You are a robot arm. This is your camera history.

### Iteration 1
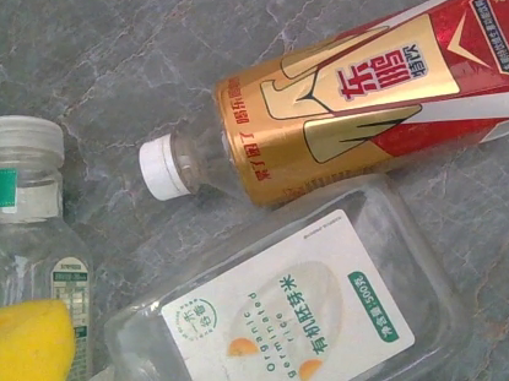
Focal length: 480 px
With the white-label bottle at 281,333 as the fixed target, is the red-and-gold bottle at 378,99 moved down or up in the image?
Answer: down
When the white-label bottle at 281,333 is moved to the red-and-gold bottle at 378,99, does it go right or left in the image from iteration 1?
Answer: right
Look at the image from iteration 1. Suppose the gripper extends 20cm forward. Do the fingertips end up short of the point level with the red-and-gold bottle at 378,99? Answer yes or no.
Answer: no

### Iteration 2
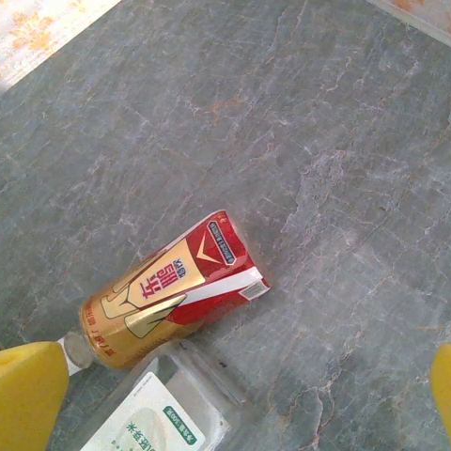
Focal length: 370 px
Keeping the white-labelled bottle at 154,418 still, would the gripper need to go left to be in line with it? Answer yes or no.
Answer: yes
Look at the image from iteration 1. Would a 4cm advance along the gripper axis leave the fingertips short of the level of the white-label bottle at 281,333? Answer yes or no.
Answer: yes
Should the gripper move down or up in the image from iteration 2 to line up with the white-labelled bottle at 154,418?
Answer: down
